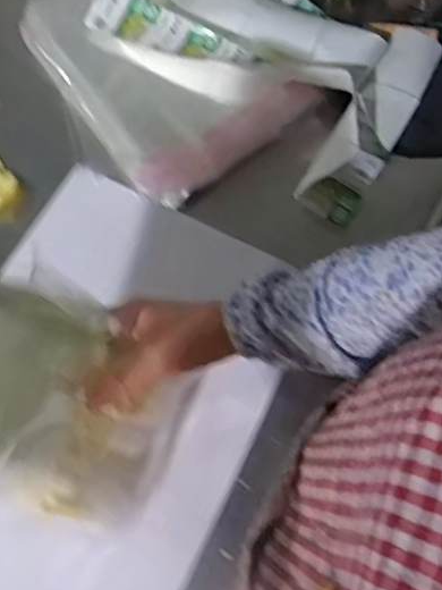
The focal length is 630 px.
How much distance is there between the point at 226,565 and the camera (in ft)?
1.87

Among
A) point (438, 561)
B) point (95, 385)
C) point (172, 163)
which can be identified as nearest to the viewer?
point (438, 561)

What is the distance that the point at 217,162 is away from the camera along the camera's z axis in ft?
2.15

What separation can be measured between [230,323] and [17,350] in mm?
169

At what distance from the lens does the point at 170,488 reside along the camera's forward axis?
0.59m

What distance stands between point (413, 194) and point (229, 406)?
36.3 cm

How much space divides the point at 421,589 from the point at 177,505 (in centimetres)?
37.6

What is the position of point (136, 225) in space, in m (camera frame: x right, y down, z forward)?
(-0.089, -0.075, 0.660)

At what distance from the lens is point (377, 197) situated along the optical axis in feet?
2.63

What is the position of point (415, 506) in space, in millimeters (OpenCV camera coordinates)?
(68, 71, 254)

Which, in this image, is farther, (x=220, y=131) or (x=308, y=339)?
(x=220, y=131)

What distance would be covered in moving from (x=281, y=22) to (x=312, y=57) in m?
0.05

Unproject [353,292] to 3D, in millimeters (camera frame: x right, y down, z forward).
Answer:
(91, -6, 457)

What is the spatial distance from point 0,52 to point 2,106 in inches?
3.06

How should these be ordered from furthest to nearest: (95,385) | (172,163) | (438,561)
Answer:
1. (172,163)
2. (95,385)
3. (438,561)

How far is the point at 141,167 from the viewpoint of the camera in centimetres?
64.2

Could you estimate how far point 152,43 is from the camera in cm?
68.4

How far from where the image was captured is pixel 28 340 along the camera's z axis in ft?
1.25

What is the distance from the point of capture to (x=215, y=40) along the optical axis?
2.231ft

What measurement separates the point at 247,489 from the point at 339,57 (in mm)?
430

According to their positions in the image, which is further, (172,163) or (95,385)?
(172,163)

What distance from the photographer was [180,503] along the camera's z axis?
0.59m

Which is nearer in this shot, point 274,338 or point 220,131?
point 274,338
